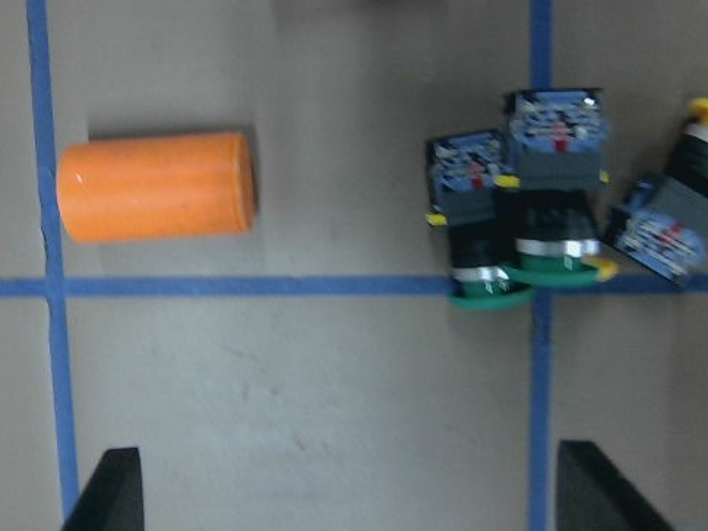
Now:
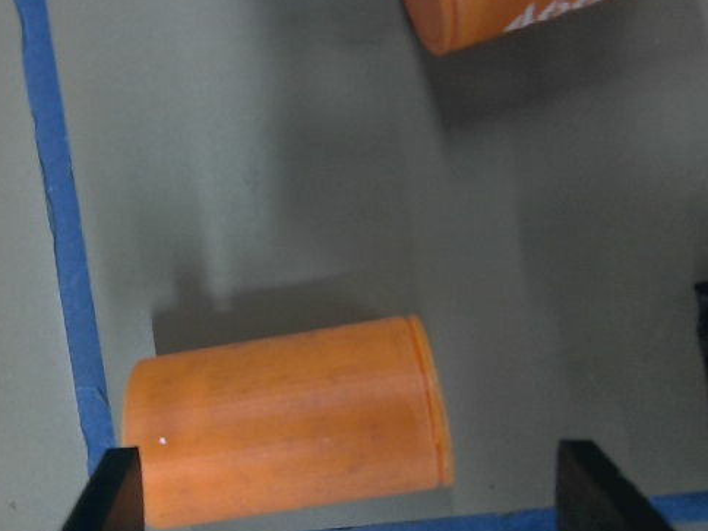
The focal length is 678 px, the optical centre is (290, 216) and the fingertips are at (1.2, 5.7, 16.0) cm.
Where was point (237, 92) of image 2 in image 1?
out of view
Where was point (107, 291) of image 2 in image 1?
[62, 108]
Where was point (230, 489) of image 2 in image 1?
[116, 217]
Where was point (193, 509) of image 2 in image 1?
[94, 227]
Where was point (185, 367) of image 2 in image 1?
[97, 147]
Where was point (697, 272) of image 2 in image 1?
[426, 133]
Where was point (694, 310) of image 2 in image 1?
[423, 158]
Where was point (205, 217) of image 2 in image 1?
[126, 64]
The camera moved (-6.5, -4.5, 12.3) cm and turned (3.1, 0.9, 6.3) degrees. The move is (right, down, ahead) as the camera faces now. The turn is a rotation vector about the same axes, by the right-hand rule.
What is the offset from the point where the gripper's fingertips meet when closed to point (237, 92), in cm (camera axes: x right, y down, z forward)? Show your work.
Same point in image 1: out of view, so can't triangulate
Depth ≈ 20.3 cm
Right of the camera = (x − centre x) × depth / focal length = (237 − 290) × 20.3 / 678 = -1.6 cm
Down from the camera = (y − centre y) × depth / focal length = (92 − 216) × 20.3 / 678 = -3.7 cm
Offset = (right, down, depth) − fingertips = (-1.6, -3.7, 20.3) − (1.2, 5.7, 16.0) = (-2.8, -9.4, 4.3) cm
Between the fingers? no
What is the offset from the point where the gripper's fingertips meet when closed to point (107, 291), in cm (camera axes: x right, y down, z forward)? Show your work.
Same point in image 1: (62, 108)
Lens distortion: small
Without the rotation = (62, 108) rotated by (-3.1, -0.9, -6.3) degrees = (43, 171)
Parallax in y = 171 − 291 = -120 px
Pixels from centre = 171 − 216 = -45 px
Depth = (focal length × move down − pixels from centre × move ahead) / parallax = (678 × (-4.5) − (-45) × 12.3) / (-120) = (-3051 − (-553.5)) / (-120) = -2497.5 / (-120) = 20.8 cm
Right of the camera = (x − centre x) × depth / focal length = (107 − 290) × 20.8 / 678 = -5.6 cm
Down from the camera = (y − centre y) × depth / focal length = (291 − 216) × 20.8 / 678 = 2.3 cm
Offset = (right, down, depth) − fingertips = (-5.6, 2.3, 20.8) − (1.2, 5.7, 16.0) = (-6.8, -3.4, 4.8) cm
Between the fingers? no
